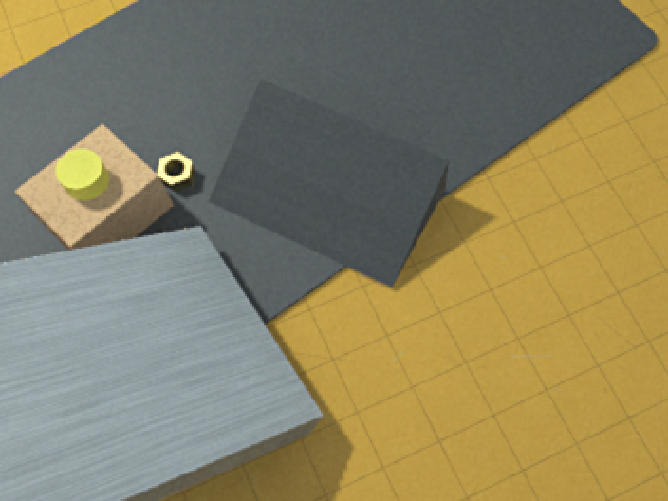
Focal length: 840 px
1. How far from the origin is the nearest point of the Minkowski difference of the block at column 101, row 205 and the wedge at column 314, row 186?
approx. 0.02 m
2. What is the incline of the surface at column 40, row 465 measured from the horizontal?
approx. 34 deg
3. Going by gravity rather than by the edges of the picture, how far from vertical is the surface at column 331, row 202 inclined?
approx. 64 deg
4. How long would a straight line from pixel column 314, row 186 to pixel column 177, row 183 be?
approx. 0.08 m
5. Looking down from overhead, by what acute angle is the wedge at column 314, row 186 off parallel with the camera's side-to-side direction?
approx. 28 deg
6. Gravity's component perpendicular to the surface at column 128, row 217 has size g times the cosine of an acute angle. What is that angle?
approx. 90 deg
